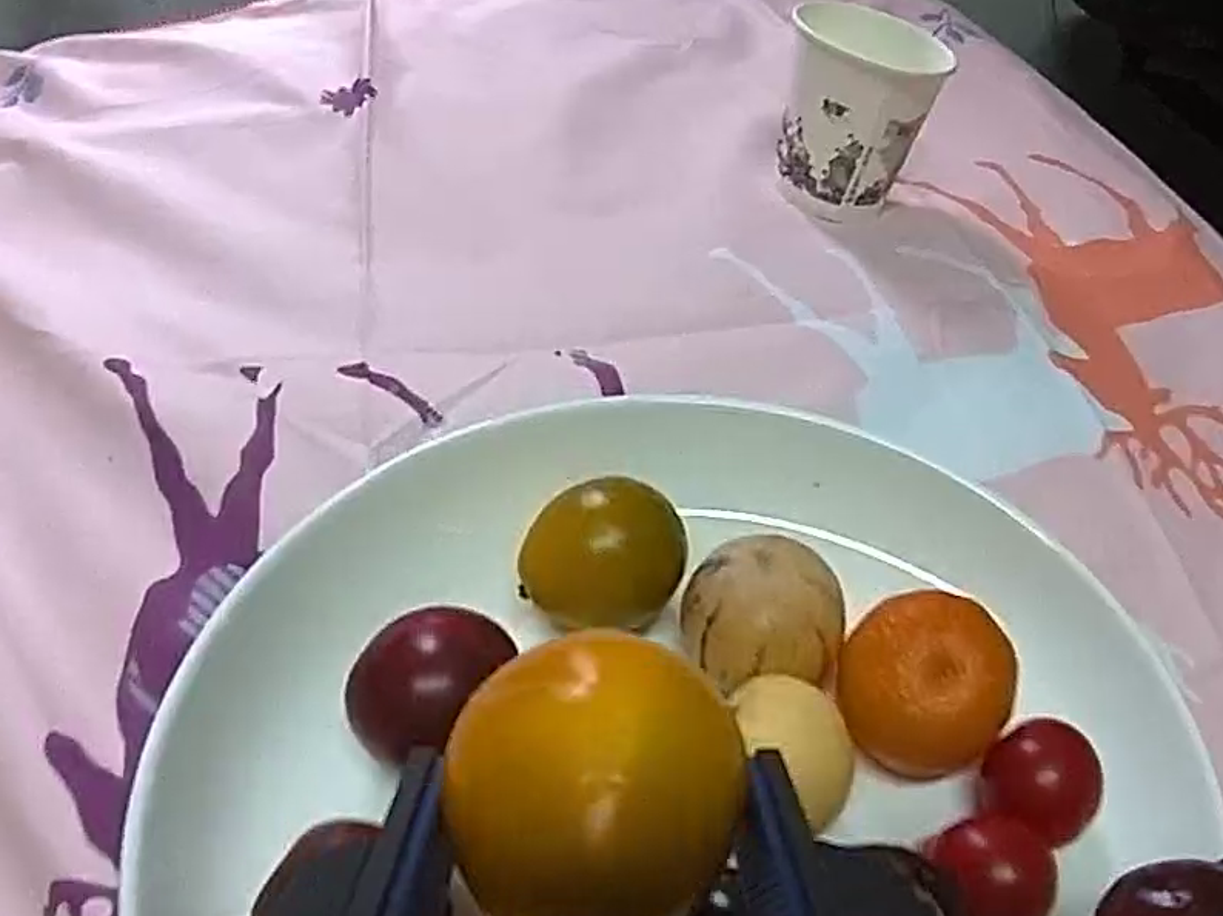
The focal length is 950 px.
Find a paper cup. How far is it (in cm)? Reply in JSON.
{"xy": [869, 71], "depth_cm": 33.1}
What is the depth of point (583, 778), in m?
0.10
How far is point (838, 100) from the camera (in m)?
0.35
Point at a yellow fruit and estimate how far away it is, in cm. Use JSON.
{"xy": [595, 759], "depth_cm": 10.1}
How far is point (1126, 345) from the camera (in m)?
0.34
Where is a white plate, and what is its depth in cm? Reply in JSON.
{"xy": [843, 494], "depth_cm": 26.2}
